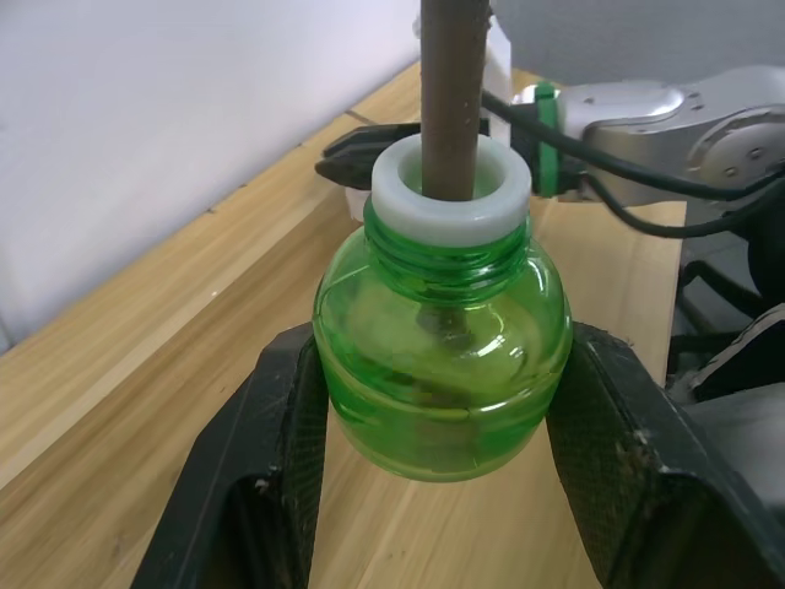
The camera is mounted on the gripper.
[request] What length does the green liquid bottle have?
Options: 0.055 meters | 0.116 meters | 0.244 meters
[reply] 0.055 meters
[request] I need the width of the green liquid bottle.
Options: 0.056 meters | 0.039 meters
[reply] 0.039 meters
